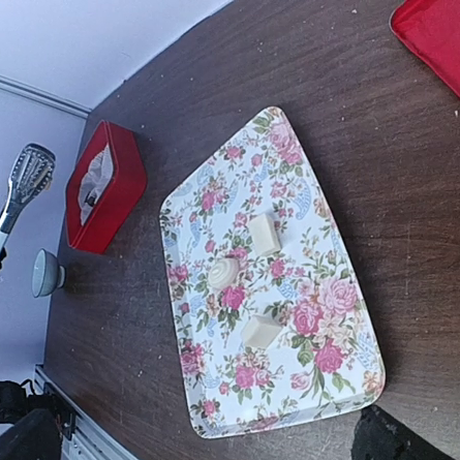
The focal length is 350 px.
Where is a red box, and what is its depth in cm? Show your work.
Location: (93, 237)
Endpoints: (75, 248), (132, 133)
Apparent size = sqrt((132 - 75)^2 + (248 - 133)^2) = 128 px
Physical size: about 23.0 cm
Depth = focal length * physical size / apparent size = 350 * 23.0 / 128 = 62.9 cm
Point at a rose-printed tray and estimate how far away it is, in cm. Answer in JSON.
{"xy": [320, 371], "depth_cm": 25.6}
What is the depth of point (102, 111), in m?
0.805
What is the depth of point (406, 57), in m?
0.241
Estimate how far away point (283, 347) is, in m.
0.288
